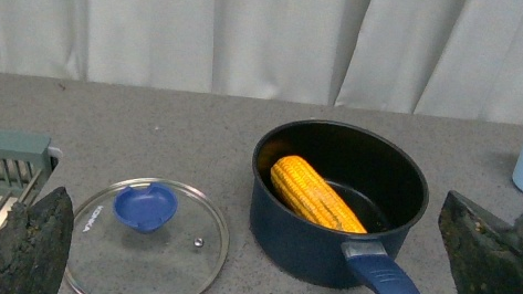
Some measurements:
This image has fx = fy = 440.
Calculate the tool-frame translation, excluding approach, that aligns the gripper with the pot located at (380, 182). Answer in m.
Right: 0.180 m, down: 0.236 m.
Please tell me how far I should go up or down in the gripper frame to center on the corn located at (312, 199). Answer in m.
Down: 0.215 m.
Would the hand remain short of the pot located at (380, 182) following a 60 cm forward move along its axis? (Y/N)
N.
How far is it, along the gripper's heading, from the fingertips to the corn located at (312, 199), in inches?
10.3 in.
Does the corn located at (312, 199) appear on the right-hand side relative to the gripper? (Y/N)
Y.
